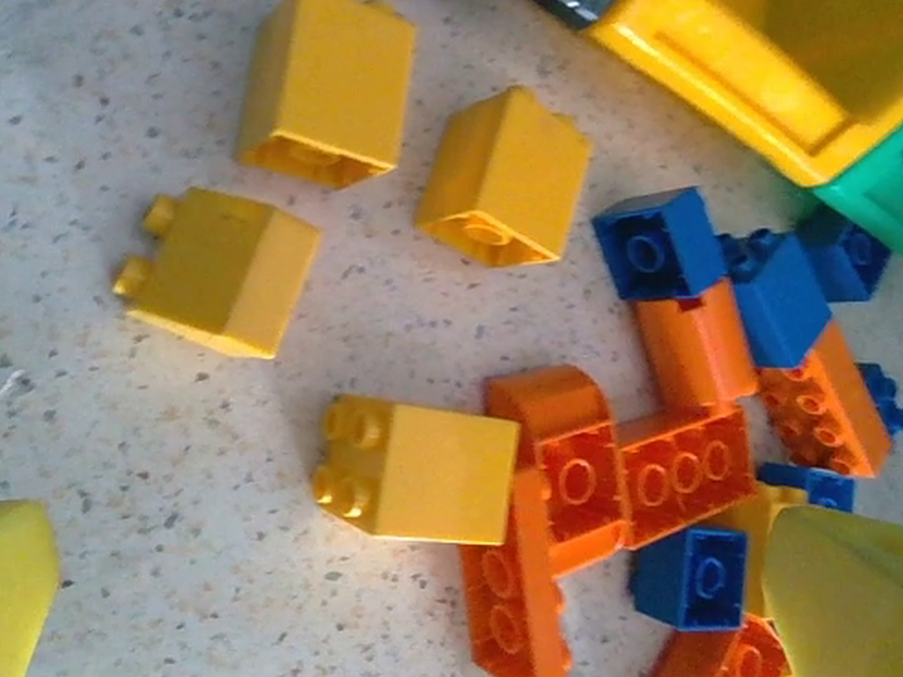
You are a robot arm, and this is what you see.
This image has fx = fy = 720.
Prompt: With the origin at the orange lego near (x=558, y=407) and x increasing to the right in the image, is the yellow brick near (x=407, y=471)'s x coordinate positive or negative?
Response: Negative

Prompt: If you edit the photo so the yellow brick near (x=407, y=471) and the orange lego near (x=558, y=407) trade places, would the orange lego near (x=558, y=407) then be on the left or right of the yellow brick near (x=407, y=471)?
Response: Left

